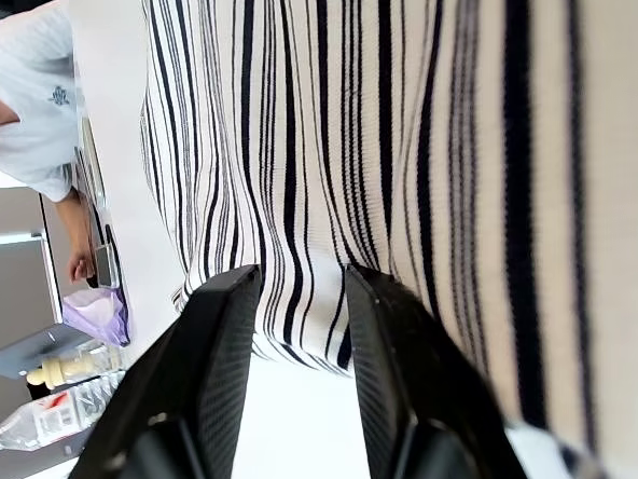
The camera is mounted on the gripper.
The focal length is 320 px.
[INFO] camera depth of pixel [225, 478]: 6.9 cm
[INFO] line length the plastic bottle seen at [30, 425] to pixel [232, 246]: 57.7 cm
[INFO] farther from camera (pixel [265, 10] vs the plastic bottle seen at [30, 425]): the plastic bottle seen at [30, 425]
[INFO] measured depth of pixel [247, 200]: 14.3 cm
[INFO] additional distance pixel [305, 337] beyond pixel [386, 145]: 3.6 cm
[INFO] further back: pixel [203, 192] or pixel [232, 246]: pixel [203, 192]
